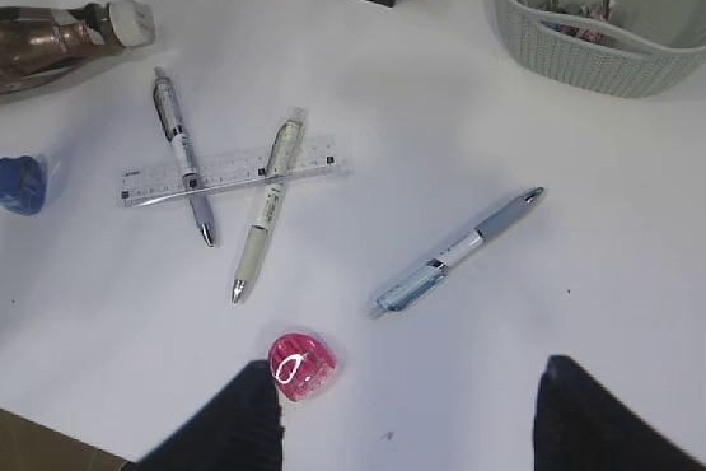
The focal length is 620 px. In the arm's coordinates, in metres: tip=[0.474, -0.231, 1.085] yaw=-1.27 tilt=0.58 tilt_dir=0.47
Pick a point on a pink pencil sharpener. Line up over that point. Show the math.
Pink pencil sharpener: pixel (303, 367)
Spot straight below the gripper: (444, 346)
Gap right in the picture: about -0.092 m
Gap up in the picture: about -0.012 m
Picture right, in the arm's axes = (cos(yaw), sin(yaw)) = (cos(-1.27), sin(-1.27)) = (0.296, -0.955)
Picture up, in the arm's axes = (-sin(yaw), cos(yaw)) = (0.955, 0.296)
Move = gap right * picture right + gap up * picture up = -0.092 * (0.296, -0.955) + (-0.012) * (0.955, 0.296) = (-0.039, 0.084) m
Goal = tip + move = (0.474, -0.231) + (-0.039, 0.084) = (0.435, -0.147) m
Distance to move = sqrt((-0.039)^2 + 0.084^2) = 0.093 m
Lined up before moving (within 0.02 m)? 0.093 >= 0.02, so no
